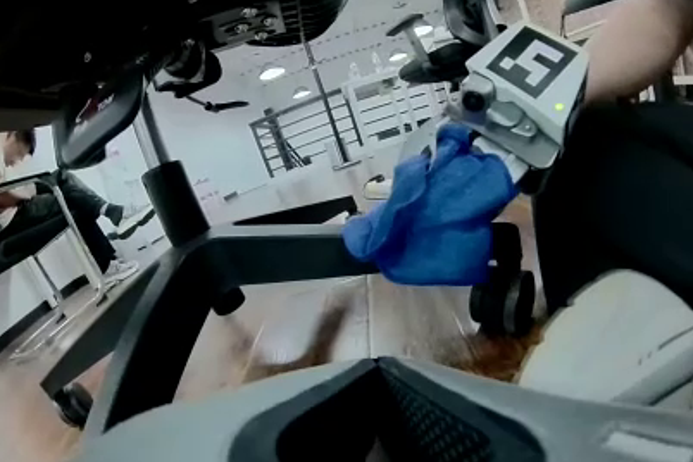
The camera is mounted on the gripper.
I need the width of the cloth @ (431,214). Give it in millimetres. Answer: Looks like 114 millimetres.
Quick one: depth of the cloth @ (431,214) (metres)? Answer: The camera is 0.165 metres from the cloth @ (431,214).
